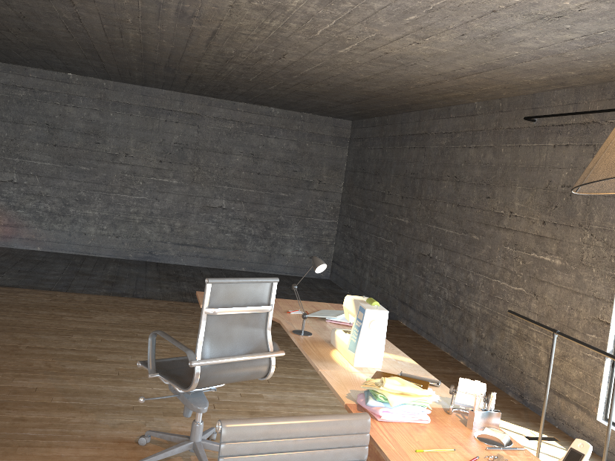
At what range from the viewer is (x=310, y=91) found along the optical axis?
7.52 meters

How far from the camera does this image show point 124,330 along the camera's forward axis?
18.9ft

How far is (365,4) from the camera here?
3.47 meters

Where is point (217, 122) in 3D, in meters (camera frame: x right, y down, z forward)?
(-1.38, -1.66, 9.99)

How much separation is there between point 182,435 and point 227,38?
2.94 m

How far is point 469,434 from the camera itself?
2343 millimetres

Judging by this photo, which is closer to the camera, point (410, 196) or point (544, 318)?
point (544, 318)

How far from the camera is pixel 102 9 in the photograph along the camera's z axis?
458cm

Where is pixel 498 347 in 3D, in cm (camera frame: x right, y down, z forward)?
(164, 99, 567)

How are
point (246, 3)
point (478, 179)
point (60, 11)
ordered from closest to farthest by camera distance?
point (246, 3), point (60, 11), point (478, 179)

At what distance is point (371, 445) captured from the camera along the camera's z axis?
2.83 meters

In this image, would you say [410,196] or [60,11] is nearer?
[60,11]

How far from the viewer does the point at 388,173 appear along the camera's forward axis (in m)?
8.63

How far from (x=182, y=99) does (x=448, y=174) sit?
4.68m

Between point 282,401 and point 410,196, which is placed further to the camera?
point 410,196

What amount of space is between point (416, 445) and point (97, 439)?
6.87 ft

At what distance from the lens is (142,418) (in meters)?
3.97

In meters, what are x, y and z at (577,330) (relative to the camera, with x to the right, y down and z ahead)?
(1.92, 0.71, 4.69)

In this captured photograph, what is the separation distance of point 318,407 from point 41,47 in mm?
4979

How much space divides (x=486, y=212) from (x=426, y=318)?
154 cm

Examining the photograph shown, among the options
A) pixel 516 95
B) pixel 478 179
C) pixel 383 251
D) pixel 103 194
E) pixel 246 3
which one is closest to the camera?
pixel 246 3

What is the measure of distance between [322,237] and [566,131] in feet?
19.4

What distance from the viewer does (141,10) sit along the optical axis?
4440 mm
